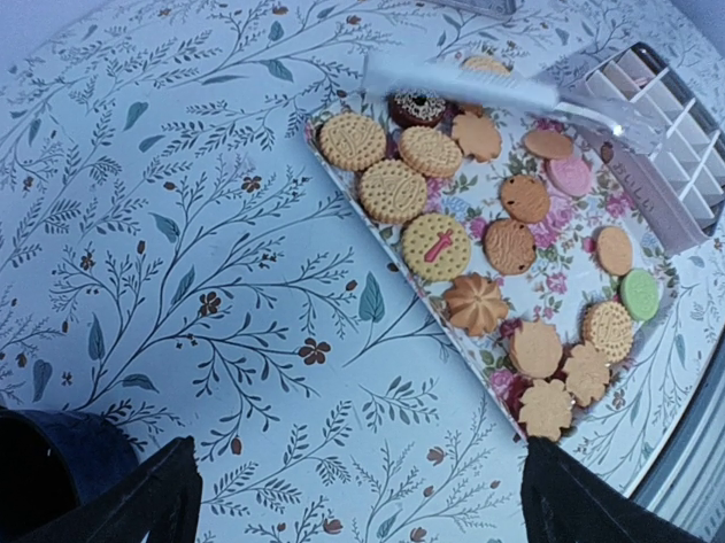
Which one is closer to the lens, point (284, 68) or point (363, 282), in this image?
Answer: point (363, 282)
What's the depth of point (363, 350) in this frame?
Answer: 24.7 cm
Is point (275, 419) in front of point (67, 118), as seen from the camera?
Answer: yes
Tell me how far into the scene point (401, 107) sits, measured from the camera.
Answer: 27.6 cm
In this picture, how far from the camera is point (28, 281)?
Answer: 23.1 cm
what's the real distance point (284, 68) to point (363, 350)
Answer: 24.2 cm
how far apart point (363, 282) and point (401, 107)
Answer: 13.5 cm
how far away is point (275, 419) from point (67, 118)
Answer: 32.1 cm
